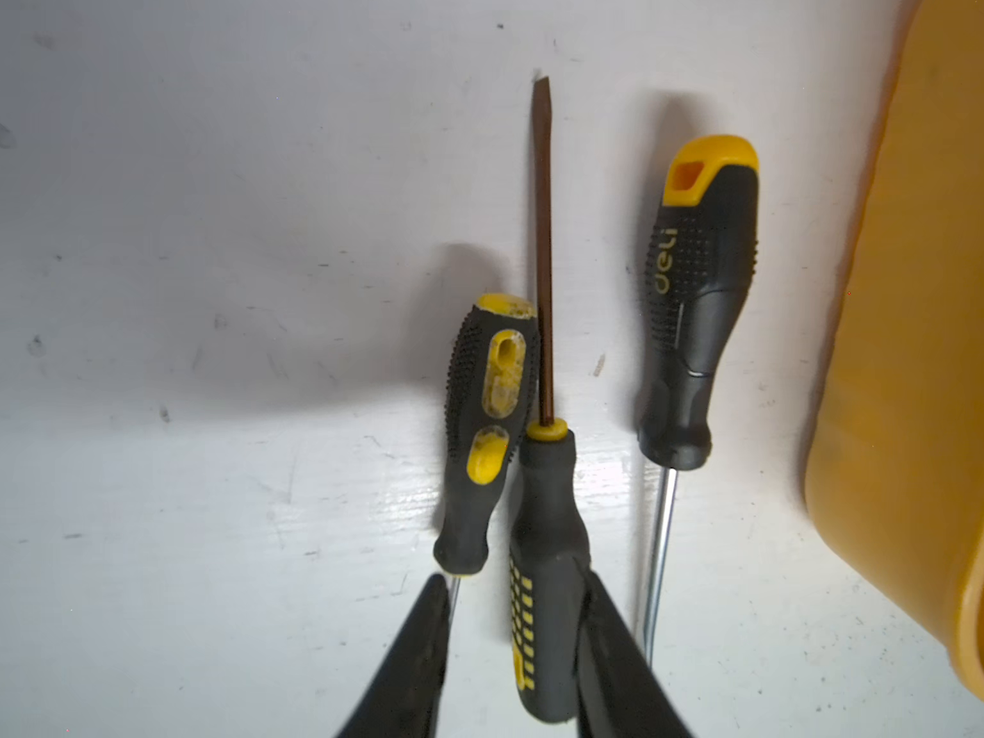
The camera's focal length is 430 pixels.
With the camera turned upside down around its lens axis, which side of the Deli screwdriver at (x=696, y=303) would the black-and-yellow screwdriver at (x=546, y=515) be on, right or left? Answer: Right
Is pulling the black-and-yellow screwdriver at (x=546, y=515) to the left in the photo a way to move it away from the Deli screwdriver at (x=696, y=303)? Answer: Yes
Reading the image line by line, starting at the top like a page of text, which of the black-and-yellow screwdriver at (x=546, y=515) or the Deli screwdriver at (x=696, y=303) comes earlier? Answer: The Deli screwdriver
